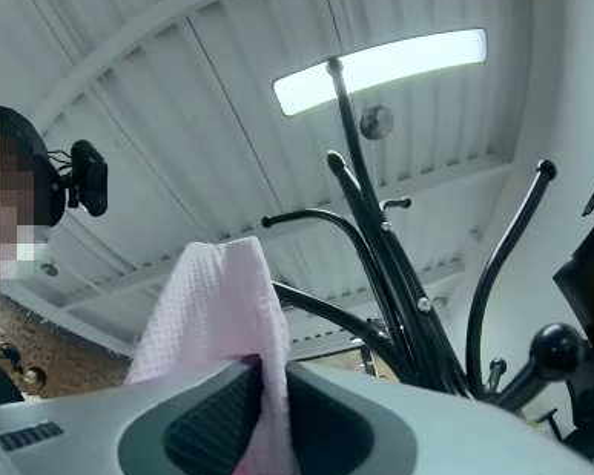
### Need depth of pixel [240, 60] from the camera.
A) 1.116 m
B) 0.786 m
A

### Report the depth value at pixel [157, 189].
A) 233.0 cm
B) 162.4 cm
B

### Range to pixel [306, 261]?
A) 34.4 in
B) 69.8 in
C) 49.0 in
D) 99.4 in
D

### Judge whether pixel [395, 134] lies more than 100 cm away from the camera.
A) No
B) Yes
B

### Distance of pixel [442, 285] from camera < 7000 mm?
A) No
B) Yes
B

